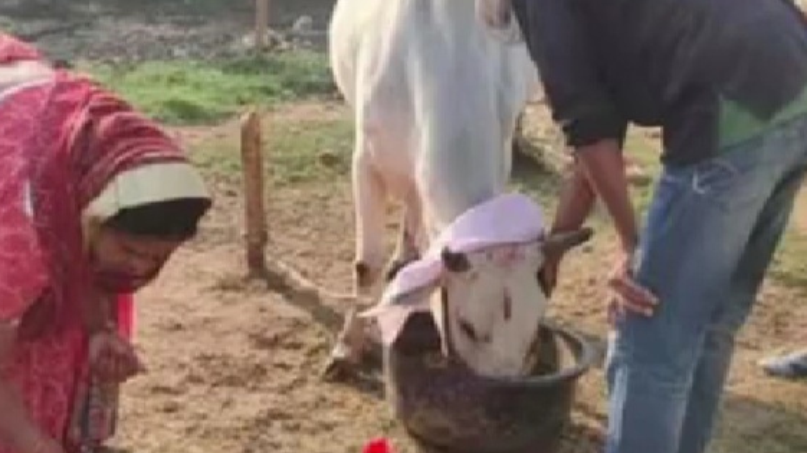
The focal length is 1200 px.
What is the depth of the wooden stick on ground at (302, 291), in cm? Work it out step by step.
Edge pixels: (258, 262), (357, 311)
Actual size ≈ 42.4 cm
Size in pixels = √((357 − 258)² + (311 − 262)²) = 110 px
Depth = focal length × actual size ÷ size in pixels = 1200 × 42.4 ÷ 110 = 462.5 cm
